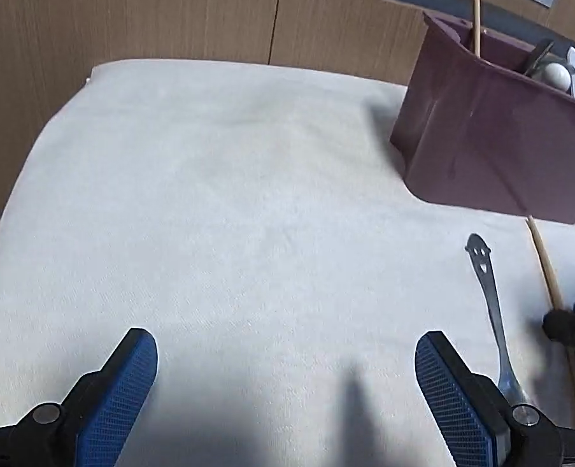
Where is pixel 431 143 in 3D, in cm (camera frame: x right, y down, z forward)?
(8.9, -5.5, 22.6)

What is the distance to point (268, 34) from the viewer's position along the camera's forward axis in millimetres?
342

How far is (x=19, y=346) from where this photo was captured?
0.142 metres

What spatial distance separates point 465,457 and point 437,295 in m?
0.132

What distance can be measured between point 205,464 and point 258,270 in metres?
0.097

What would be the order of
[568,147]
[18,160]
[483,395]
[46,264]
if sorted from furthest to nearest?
[18,160], [568,147], [46,264], [483,395]

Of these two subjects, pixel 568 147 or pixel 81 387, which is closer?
pixel 81 387

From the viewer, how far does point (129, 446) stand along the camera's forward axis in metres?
0.127

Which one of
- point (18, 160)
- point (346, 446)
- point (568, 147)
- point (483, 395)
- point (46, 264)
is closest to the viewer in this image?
point (483, 395)

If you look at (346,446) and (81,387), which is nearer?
(81,387)

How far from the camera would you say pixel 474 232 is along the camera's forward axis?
0.791ft

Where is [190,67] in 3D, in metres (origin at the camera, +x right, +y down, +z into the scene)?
(-0.090, -0.154, 0.333)

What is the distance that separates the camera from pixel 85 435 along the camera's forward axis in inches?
2.64

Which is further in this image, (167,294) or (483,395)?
(167,294)

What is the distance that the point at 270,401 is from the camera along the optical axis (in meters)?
0.150

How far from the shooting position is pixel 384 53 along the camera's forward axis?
0.361 meters

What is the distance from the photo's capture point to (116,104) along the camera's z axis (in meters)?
0.275

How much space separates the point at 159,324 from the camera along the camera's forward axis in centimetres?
16.5

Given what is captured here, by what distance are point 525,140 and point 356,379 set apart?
0.583ft

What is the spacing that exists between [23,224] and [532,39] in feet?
1.677

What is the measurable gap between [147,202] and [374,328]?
0.140 m

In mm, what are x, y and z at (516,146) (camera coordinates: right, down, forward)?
(145, -54, 214)

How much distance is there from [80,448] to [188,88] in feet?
0.968
